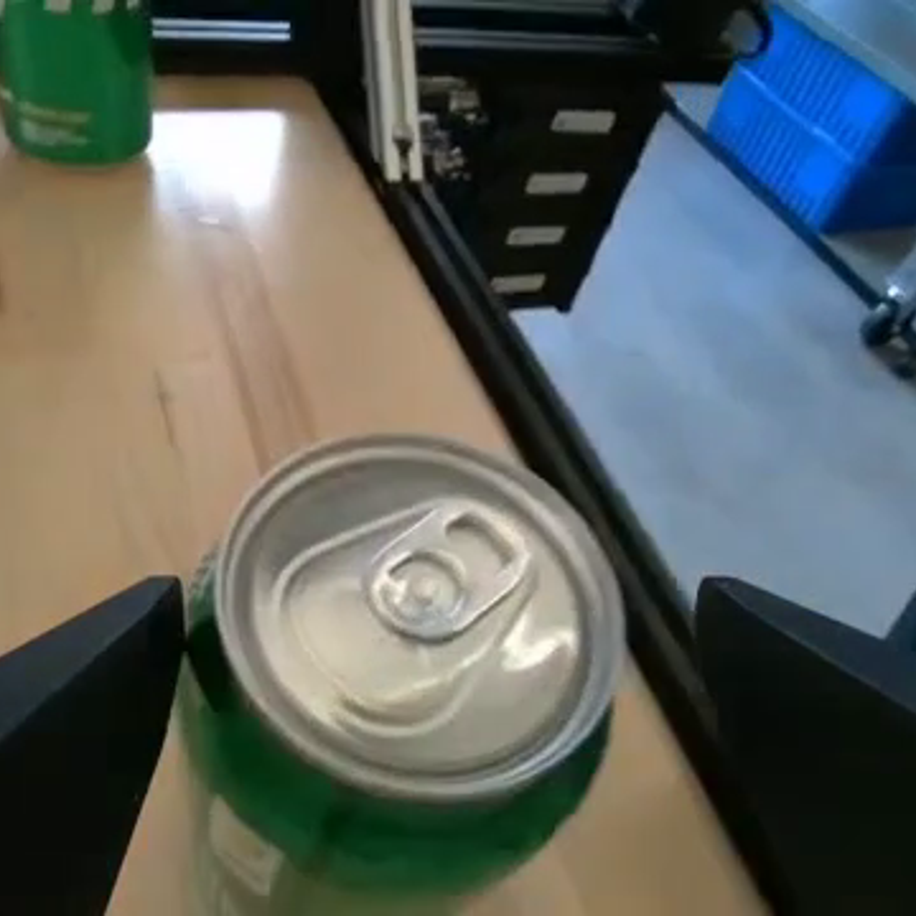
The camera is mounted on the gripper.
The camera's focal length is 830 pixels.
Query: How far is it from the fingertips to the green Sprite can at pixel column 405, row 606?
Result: 0.7 centimeters.
